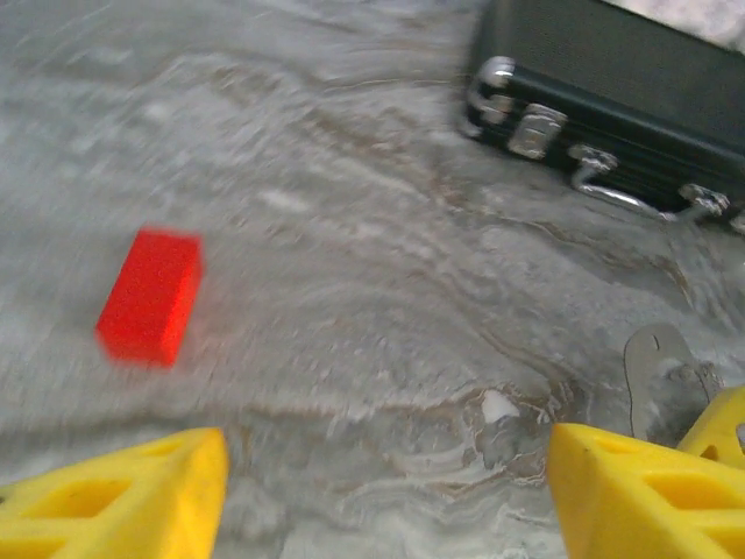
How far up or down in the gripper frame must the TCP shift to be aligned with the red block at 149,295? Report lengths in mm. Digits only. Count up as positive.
-22
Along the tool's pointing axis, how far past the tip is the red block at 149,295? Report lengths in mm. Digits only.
111
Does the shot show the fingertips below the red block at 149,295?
Yes.
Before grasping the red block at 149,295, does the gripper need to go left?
Yes.
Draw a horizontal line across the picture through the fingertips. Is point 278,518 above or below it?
Below.
